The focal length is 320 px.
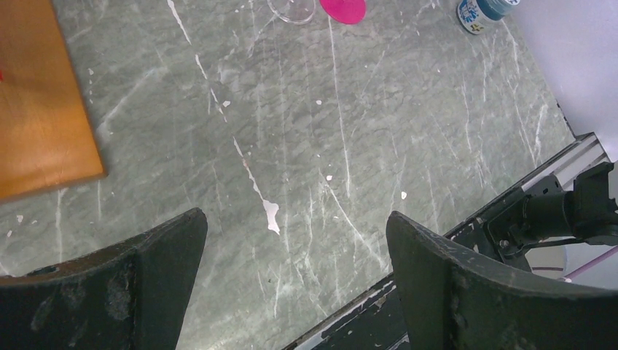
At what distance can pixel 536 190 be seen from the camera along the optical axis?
1.635 feet

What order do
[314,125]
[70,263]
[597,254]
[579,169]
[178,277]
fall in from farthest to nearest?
1. [579,169]
2. [597,254]
3. [314,125]
4. [178,277]
5. [70,263]

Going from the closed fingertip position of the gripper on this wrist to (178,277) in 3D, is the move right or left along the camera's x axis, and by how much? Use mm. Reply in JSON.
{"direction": "left", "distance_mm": 42}

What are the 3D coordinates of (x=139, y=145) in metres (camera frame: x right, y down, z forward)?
(-0.161, -0.030, 0.299)

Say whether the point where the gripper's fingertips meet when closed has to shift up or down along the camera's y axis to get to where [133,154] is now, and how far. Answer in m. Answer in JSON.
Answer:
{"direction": "up", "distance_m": 0.039}

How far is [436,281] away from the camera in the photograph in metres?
0.091

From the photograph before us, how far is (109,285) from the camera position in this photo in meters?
0.076

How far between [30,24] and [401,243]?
1.142ft

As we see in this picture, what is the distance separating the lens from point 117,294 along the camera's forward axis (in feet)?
0.261

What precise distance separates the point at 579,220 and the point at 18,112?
1.962 ft

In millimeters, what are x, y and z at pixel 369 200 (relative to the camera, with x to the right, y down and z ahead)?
(74, 29, 382)

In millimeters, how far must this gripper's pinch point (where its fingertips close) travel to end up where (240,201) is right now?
185

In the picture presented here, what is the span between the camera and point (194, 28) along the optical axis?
1.136 feet

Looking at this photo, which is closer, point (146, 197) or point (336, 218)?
point (146, 197)

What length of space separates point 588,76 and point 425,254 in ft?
2.350

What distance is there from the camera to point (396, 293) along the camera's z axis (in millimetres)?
369

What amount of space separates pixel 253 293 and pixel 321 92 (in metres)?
0.244

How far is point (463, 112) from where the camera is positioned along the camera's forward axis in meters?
0.482

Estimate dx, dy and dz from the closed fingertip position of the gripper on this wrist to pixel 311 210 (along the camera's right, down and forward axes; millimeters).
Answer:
(10, 20, 202)

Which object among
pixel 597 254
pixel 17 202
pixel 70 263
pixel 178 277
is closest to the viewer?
pixel 70 263

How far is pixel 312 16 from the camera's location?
0.412m

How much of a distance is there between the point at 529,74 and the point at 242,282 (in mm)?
616

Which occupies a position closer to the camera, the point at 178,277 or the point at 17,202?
the point at 178,277

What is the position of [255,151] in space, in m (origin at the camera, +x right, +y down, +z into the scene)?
(-0.057, -0.028, 0.341)

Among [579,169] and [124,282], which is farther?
[579,169]

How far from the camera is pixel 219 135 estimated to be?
0.330m

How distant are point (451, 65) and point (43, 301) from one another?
1.823ft
